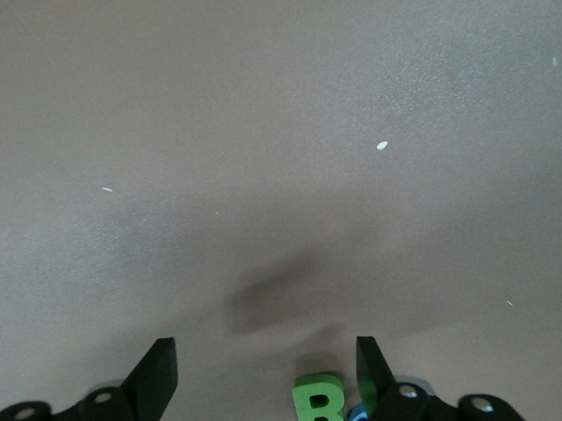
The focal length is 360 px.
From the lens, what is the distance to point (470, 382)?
175 millimetres

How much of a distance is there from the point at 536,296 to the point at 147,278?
0.630 feet

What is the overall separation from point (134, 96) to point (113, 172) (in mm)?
39

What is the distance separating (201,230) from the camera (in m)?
0.18

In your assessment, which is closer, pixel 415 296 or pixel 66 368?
pixel 415 296

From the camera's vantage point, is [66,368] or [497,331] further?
[66,368]

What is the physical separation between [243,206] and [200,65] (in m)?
0.07

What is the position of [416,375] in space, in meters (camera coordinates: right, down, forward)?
(0.068, 0.083, 0.177)

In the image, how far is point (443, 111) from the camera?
164 millimetres

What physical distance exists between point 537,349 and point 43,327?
25.5 cm

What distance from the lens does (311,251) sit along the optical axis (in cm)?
17.5

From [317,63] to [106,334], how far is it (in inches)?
6.90

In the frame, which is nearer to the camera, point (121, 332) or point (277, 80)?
point (277, 80)

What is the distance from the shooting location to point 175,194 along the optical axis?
18.0 cm

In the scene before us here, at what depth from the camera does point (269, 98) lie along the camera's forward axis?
17.1 centimetres

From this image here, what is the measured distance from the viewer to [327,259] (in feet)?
0.57

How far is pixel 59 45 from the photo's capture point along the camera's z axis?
0.584 ft

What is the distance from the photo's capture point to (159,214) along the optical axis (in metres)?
0.18

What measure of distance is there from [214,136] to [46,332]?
14.1 cm

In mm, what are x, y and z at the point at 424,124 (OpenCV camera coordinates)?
(66, -40, 165)

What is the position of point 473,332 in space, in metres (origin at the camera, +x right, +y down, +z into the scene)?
(0.094, 0.060, 0.172)
